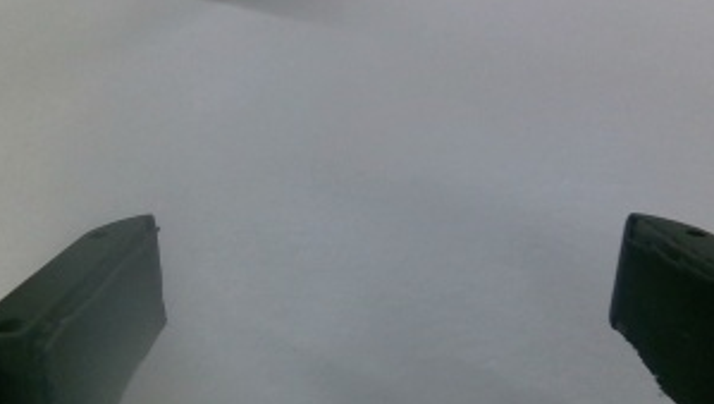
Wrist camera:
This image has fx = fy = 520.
Seen from the camera, of the point at (48,307) and the point at (607,161) the further one is the point at (607,161).
The range from the camera to the point at (657,273) is 8.5 centimeters.
From the viewpoint of this photo, the point at (82,333) is 6.7 centimeters away.
